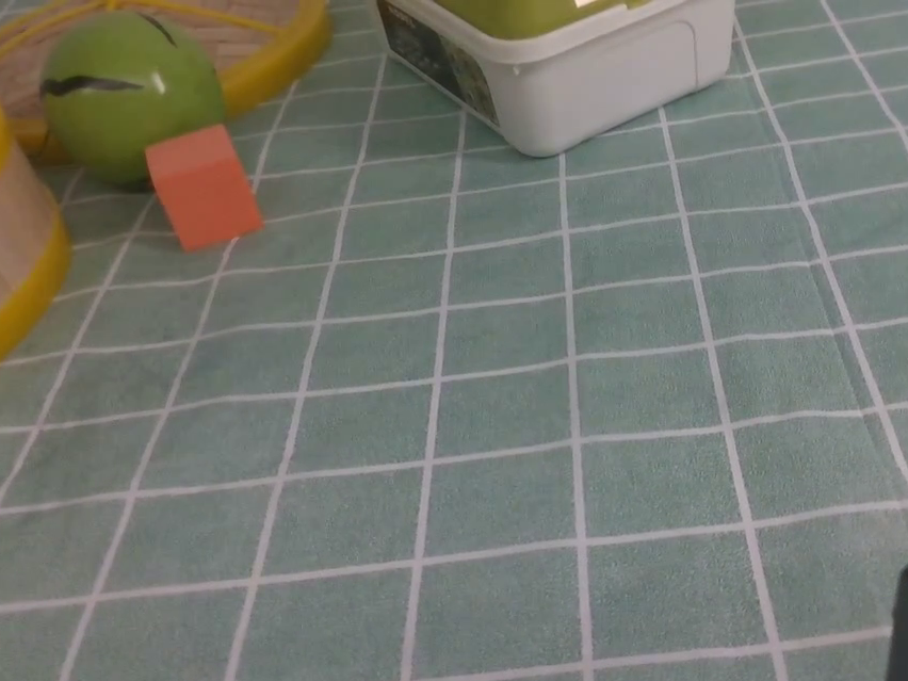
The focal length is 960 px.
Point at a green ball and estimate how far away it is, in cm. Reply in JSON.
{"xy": [131, 92], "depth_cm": 42.5}
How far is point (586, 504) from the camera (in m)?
0.29
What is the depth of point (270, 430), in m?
0.33
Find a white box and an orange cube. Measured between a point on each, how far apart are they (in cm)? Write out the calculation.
White box: pixel (552, 86), depth ≈ 41.5 cm
Orange cube: pixel (201, 184), depth ≈ 40.9 cm
Offset across the image ≈ 15.4 cm
Depth offset = 41.5 − 40.9 = 0.6 cm
Total distance = √(offset across the image² + depth offset²) = √(15.4² + 0.6²) = 15.4 cm
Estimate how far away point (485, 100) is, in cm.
43.9
